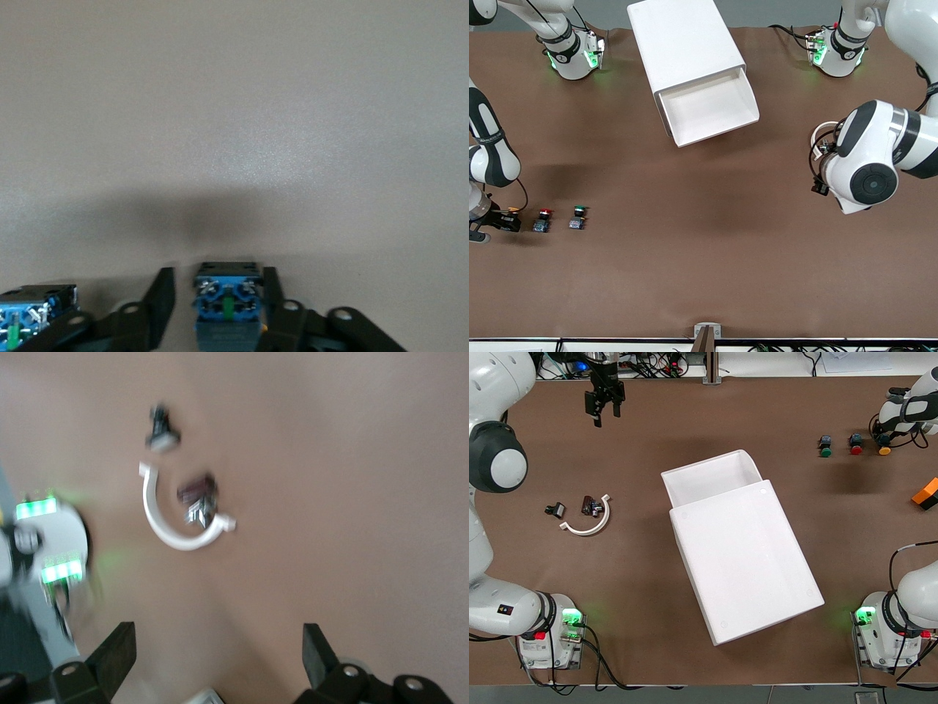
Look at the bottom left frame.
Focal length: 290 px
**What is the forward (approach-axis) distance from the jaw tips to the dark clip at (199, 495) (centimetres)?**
28.2 cm.

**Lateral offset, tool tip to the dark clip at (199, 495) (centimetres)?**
Close to 4.8 cm to the left.

